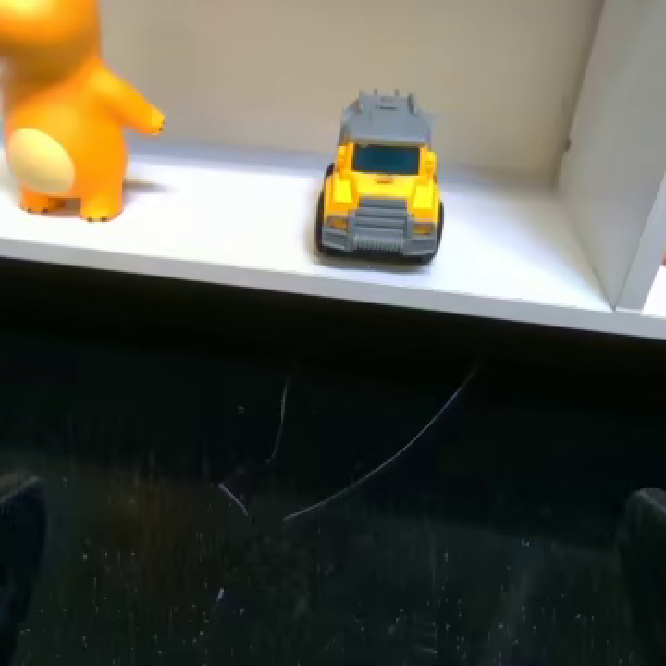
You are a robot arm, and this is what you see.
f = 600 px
Edge to edge, the yellow toy truck spans 5.3cm.
